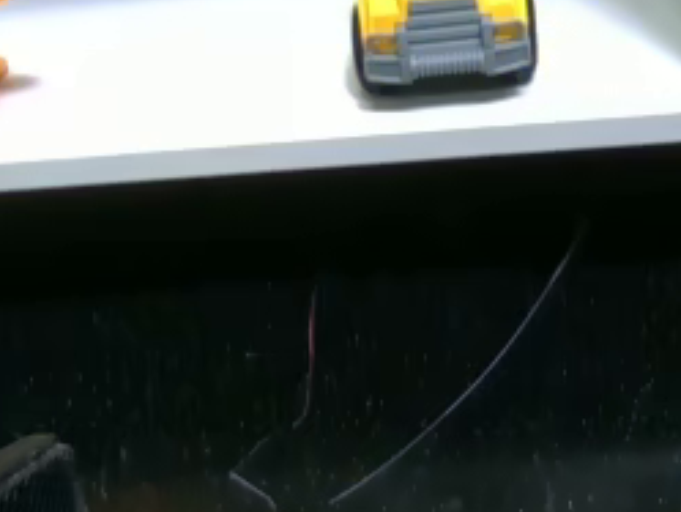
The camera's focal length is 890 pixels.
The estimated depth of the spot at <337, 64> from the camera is 0.344 m.
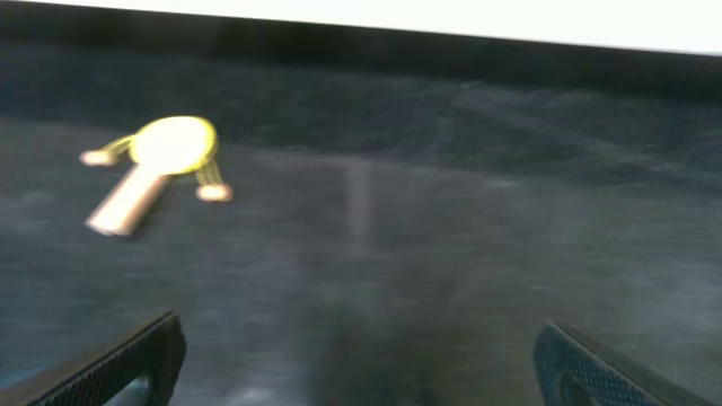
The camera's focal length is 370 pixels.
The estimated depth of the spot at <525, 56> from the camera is 0.316 m.
